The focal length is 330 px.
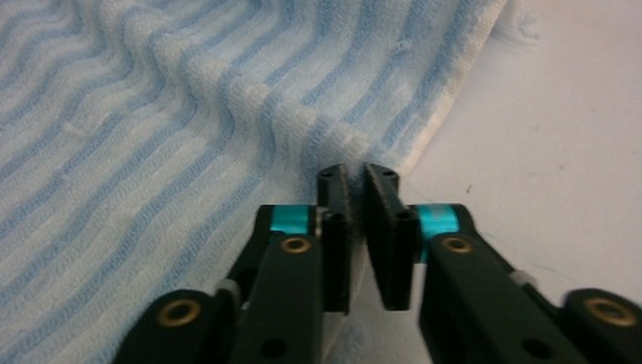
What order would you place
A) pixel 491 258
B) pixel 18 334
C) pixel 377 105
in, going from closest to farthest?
1. pixel 491 258
2. pixel 18 334
3. pixel 377 105

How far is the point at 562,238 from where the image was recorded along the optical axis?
11.2 cm

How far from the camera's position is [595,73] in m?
0.151

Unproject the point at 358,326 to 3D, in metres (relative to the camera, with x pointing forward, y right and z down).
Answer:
(0.096, 0.011, 0.042)

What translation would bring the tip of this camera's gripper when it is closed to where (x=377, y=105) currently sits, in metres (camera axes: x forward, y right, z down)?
(0.007, 0.012, -0.034)

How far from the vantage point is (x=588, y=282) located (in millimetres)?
105

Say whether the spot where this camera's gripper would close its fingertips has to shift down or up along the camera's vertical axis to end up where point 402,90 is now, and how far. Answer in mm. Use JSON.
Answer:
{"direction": "up", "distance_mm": 41}

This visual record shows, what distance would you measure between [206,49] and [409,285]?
0.115m

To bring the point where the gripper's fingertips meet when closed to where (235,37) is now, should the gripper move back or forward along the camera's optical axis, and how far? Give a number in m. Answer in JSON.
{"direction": "forward", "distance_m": 0.033}

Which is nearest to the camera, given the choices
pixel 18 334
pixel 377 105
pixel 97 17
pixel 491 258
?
pixel 491 258

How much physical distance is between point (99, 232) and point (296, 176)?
5.9 cm

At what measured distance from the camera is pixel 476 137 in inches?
5.13

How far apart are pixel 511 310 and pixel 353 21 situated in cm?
12.8

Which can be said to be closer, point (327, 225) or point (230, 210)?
point (327, 225)

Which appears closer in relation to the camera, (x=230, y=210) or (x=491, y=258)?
(x=491, y=258)

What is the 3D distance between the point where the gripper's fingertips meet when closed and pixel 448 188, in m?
0.038

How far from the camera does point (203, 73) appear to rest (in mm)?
117

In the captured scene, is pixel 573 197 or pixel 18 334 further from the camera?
pixel 573 197

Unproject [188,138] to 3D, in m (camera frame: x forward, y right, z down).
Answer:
(0.115, -0.046, -0.015)

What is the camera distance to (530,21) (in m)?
0.166

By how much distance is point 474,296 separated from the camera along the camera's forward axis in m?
0.053

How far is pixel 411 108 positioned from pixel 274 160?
0.052 metres

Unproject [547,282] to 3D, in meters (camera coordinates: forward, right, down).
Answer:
(0.105, 0.073, 0.032)

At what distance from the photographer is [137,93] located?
0.416 ft

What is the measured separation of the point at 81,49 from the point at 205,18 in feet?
0.182

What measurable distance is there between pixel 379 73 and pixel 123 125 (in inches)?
3.78

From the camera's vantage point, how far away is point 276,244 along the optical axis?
0.066 meters
